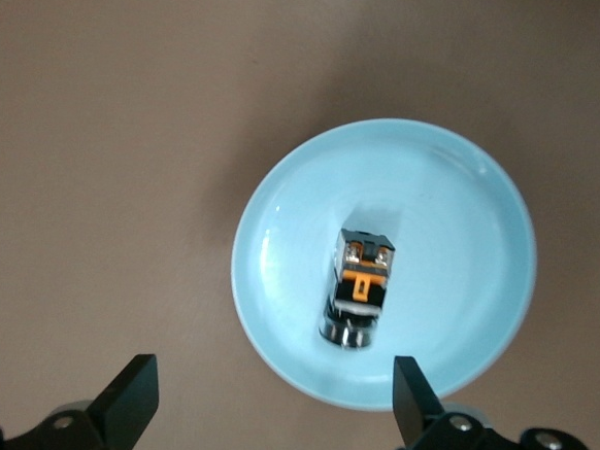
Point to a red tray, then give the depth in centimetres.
I don't see a red tray.
Find the orange switch. Give the pixel, then the depth in centimetres.
<360, 285>, 22.7 cm
